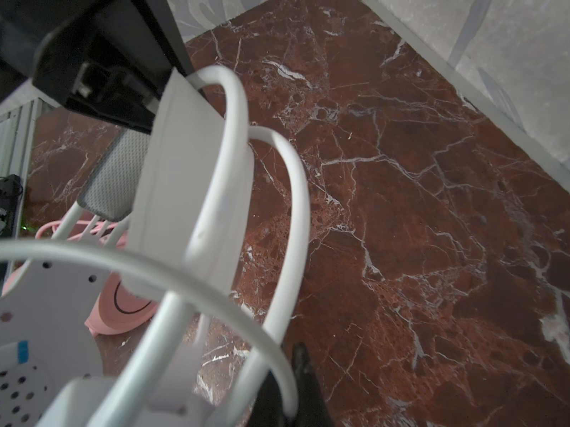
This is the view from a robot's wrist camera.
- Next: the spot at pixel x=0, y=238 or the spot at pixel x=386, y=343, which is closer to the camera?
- The nearer one is the spot at pixel x=386, y=343.
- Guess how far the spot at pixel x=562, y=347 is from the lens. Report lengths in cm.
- The depth is 20.9 centimeters.
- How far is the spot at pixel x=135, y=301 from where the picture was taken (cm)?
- The spot at pixel x=135, y=301 sits about 25.8 centimeters away.
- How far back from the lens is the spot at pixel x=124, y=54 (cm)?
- Approximately 10.4 centimeters.
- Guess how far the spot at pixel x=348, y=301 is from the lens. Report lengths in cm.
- It's about 25.9 centimeters away.
